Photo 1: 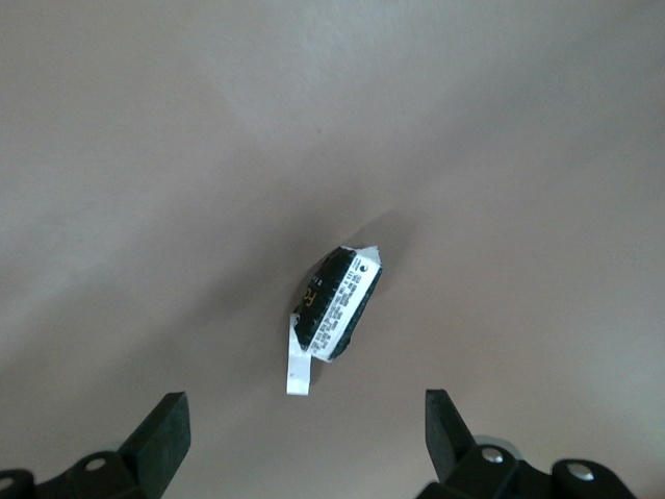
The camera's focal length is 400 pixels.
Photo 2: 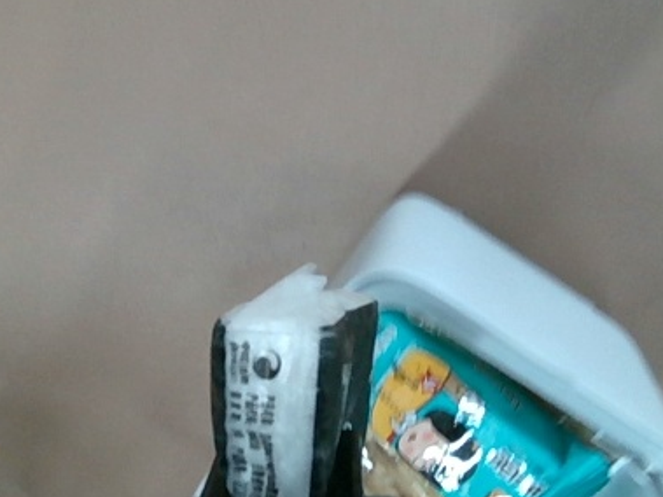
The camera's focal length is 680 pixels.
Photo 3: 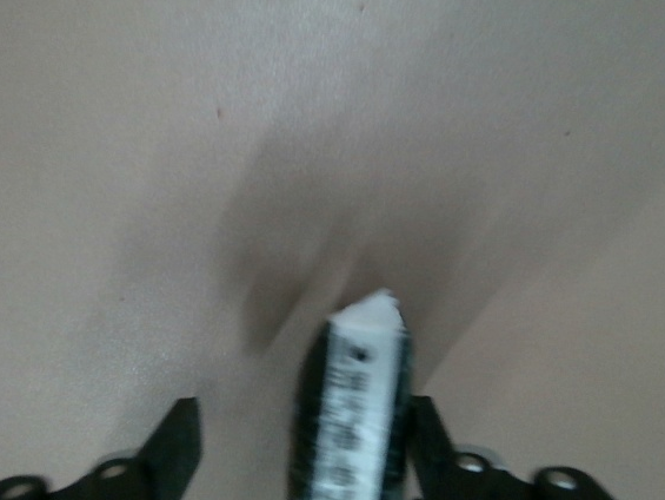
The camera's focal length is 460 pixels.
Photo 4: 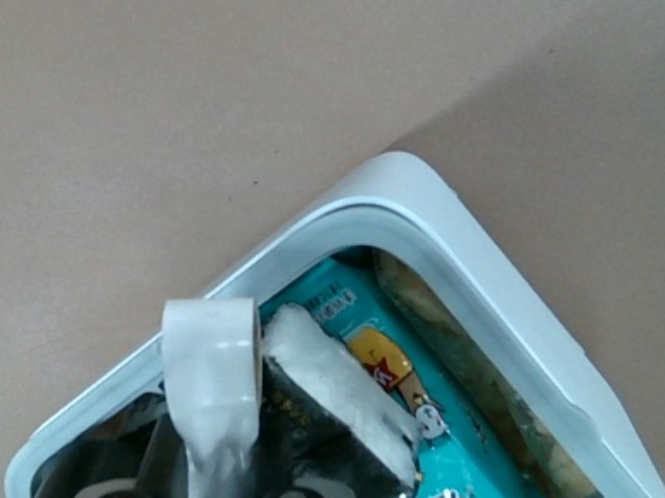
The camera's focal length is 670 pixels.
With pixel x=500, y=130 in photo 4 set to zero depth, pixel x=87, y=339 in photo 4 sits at 5 centimeters.
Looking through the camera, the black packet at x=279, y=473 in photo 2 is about 12 centimeters away.
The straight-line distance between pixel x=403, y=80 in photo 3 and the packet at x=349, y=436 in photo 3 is 12 centimeters.
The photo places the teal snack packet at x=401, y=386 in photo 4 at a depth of 18 centimeters.
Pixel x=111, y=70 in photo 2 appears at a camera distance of 33 centimeters.
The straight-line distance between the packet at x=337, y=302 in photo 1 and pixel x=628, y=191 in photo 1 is 24 centimeters.
